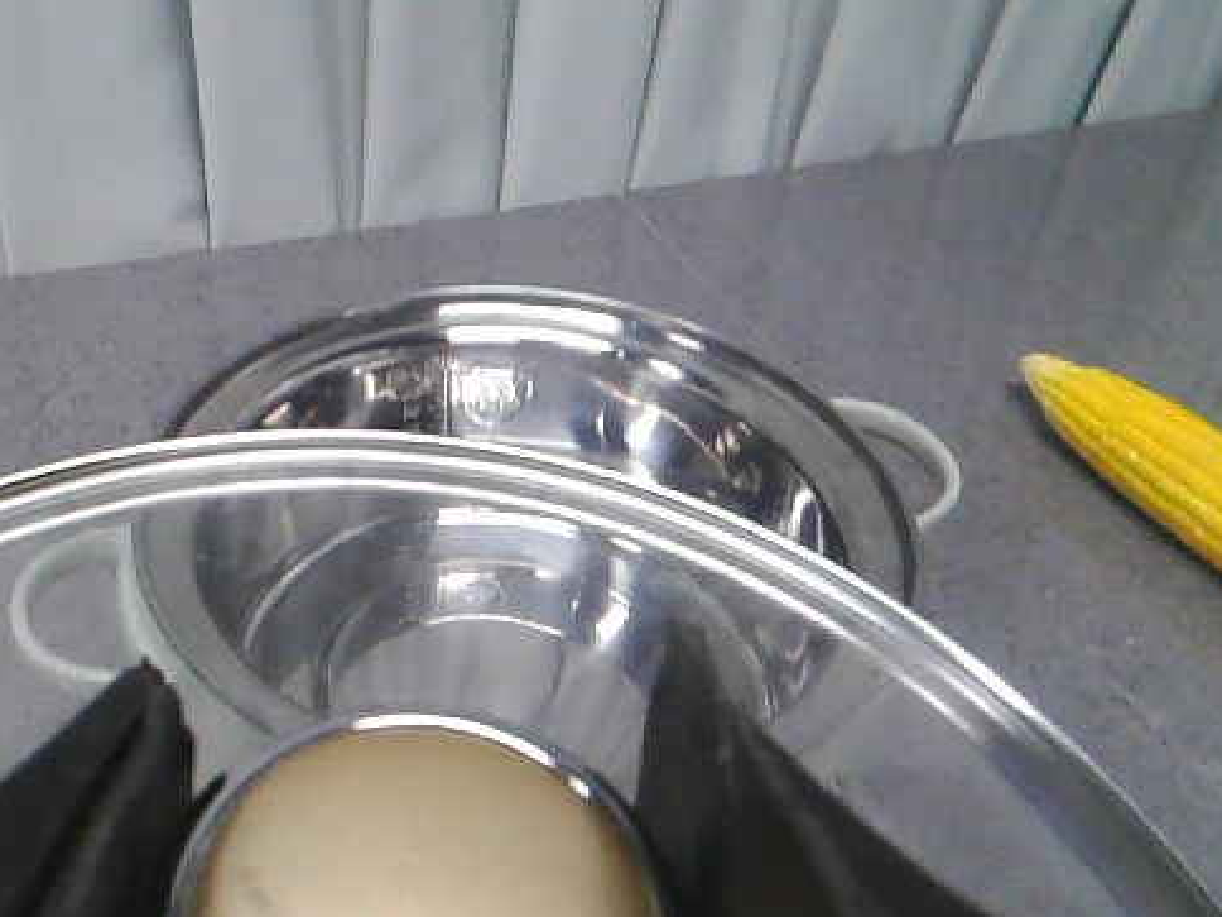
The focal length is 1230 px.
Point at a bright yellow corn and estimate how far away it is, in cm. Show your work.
Position in the image: (1172, 461)
Edges: (1121, 488), (1182, 408)
Size in pixels = sqrt((1182 - 1121)**2 + (488 - 408)**2) = 101 px
Physical size ~ 4.6 cm
Depth = focal length * physical size / size in pixels = 1230 * 4.6 / 101 = 56.0 cm
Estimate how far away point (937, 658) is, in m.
0.18
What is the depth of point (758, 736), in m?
0.10
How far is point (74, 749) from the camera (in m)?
0.10
